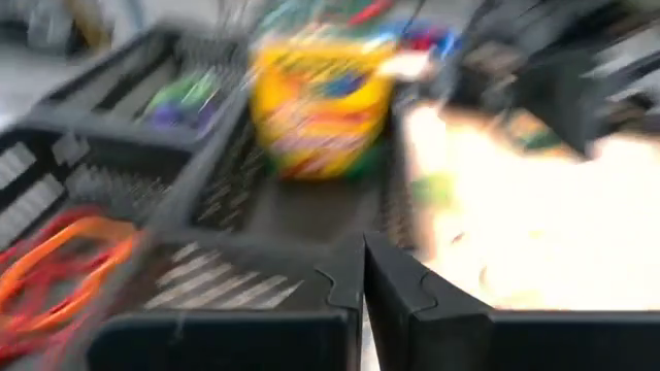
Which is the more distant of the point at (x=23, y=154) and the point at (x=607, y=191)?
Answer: the point at (x=607, y=191)
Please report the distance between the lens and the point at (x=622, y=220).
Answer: about 43.3 cm
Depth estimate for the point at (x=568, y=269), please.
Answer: about 37.1 cm
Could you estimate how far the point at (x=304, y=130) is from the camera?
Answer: about 21.6 cm
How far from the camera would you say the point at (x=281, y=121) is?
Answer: about 21.2 cm
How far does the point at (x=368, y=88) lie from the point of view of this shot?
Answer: about 20.0 cm
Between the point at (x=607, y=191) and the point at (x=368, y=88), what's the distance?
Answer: about 46.4 cm
